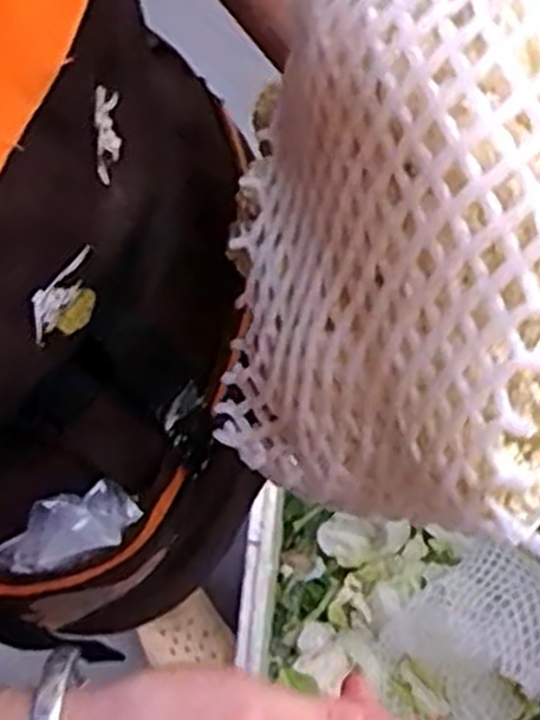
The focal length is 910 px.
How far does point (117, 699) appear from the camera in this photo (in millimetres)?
295

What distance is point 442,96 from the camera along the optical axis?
284 millimetres

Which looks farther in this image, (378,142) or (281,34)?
(281,34)

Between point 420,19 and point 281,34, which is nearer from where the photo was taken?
point 420,19

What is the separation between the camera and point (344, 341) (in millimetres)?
347

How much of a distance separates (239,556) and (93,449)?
0.625 m

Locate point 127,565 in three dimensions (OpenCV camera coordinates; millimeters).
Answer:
(-84, 123, 549)

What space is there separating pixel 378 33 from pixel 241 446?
186mm

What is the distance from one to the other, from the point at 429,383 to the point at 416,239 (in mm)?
50

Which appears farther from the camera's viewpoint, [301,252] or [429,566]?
[429,566]

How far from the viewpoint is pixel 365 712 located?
0.310 metres

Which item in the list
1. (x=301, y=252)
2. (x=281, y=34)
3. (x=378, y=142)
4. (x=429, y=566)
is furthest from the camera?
(x=429, y=566)

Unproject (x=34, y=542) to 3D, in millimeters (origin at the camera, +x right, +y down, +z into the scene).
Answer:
(-117, 92, 472)

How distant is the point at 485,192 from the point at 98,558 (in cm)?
31.0

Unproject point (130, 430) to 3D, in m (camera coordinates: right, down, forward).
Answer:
(-0.069, 0.037, 0.472)

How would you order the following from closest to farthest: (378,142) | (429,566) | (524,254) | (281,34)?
1. (524,254)
2. (378,142)
3. (281,34)
4. (429,566)

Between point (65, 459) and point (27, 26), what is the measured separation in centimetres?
23.8

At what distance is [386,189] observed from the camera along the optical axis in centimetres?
31.2

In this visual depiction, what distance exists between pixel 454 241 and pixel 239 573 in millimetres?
813

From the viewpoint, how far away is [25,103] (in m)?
0.284

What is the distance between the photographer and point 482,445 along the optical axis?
30.2cm

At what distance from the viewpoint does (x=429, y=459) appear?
1.058 feet

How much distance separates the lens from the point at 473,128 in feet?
0.916
